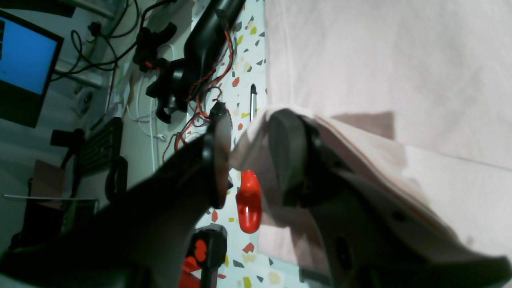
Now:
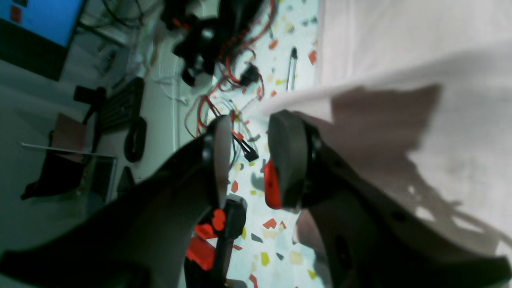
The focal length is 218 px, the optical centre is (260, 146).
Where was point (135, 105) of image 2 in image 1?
[115, 145]
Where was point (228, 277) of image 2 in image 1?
out of view
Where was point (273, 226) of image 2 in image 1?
[252, 250]
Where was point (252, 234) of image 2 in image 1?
[233, 260]
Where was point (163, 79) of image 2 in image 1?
[140, 118]
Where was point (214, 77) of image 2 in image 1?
[188, 114]
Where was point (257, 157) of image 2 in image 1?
[231, 185]
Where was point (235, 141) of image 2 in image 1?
hidden
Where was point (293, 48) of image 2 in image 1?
[252, 84]
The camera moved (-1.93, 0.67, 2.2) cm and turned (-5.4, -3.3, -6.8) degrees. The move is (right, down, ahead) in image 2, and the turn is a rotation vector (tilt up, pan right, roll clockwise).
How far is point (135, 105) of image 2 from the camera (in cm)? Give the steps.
Match in image 1: (115, 145)
Lens distortion: small
Corrected for the turn = (115, 145) rotated by (5.4, 3.3, 6.8) degrees = (134, 109)
Parallax in y = 109 - 105 = 4 px, too small to triangulate
Estimated depth ~ 55.9 cm
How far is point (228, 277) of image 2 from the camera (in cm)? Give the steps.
Match in image 1: out of view, so can't triangulate
Estimated depth ~ 23.2 cm
